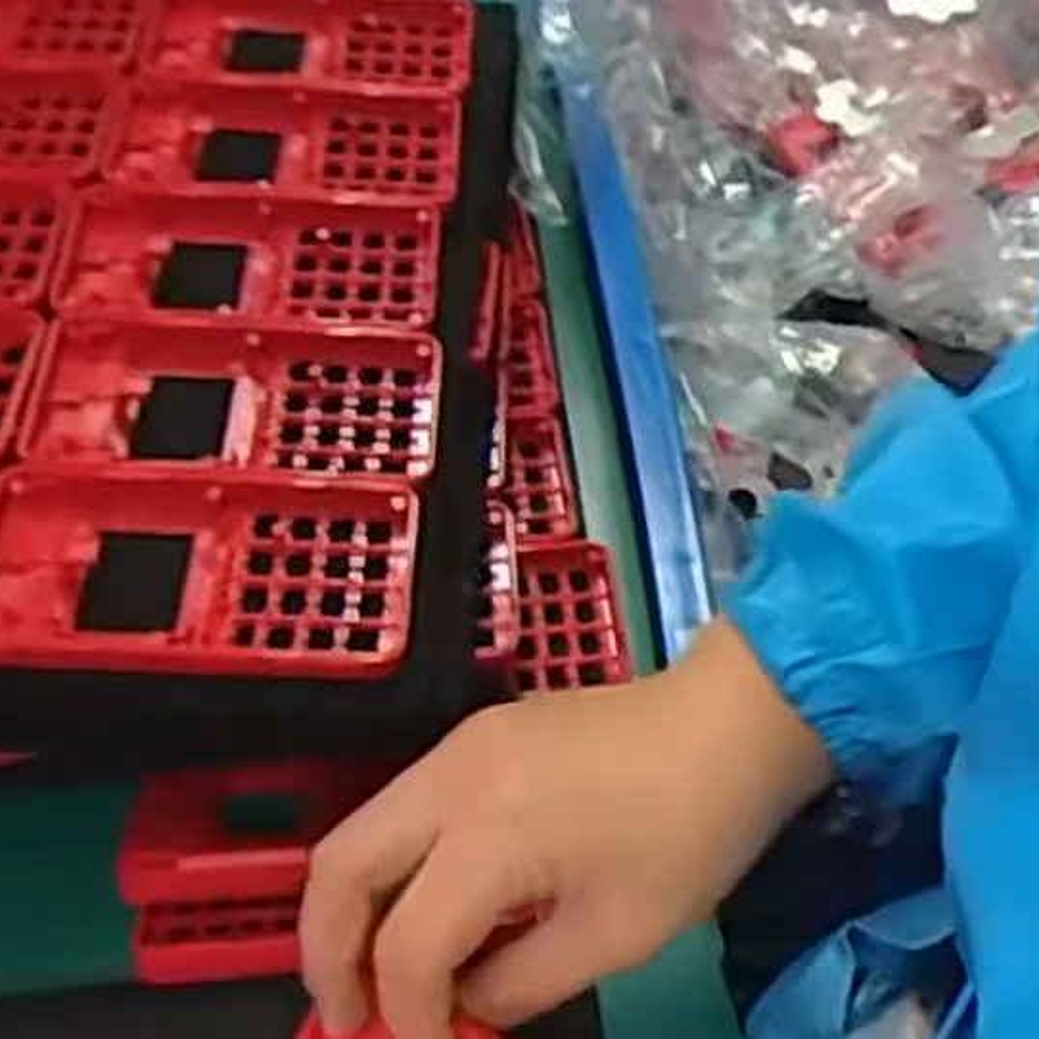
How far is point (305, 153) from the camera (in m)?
0.529
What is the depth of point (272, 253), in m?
0.490
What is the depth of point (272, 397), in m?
0.453
